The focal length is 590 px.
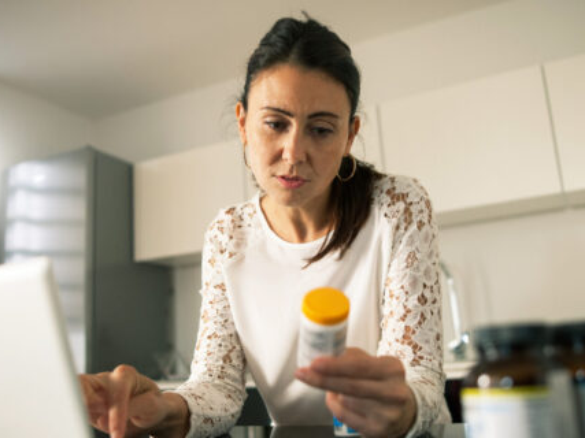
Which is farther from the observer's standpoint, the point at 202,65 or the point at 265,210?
the point at 202,65

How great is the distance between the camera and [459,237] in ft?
9.06

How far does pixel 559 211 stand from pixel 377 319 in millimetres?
1795

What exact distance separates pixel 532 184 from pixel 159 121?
93.4 inches

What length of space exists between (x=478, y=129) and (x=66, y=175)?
202 cm

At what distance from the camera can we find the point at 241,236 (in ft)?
4.02

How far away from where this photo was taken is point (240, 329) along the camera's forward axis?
1.14 metres

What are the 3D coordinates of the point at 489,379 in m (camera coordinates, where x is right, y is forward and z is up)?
(0.14, 0.42, -0.11)

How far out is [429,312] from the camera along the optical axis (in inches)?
37.0

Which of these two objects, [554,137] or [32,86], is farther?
[32,86]

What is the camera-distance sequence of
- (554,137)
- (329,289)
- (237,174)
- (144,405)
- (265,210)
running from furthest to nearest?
1. (237,174)
2. (554,137)
3. (265,210)
4. (144,405)
5. (329,289)

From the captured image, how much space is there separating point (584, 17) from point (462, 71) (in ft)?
1.89

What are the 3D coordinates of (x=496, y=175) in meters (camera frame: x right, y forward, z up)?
(0.83, 2.41, 0.17)

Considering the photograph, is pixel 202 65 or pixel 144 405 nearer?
pixel 144 405

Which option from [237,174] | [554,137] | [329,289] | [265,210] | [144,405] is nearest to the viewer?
[329,289]

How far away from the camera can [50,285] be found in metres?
0.52

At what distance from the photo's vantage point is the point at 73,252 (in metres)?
2.93

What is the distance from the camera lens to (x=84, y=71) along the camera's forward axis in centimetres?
334

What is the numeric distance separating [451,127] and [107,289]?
6.02 ft

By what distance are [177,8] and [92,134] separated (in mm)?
1558

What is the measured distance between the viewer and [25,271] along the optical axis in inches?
20.6

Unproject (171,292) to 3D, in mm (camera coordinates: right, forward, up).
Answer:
(-710, 3465, -432)

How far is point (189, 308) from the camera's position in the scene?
3.39m
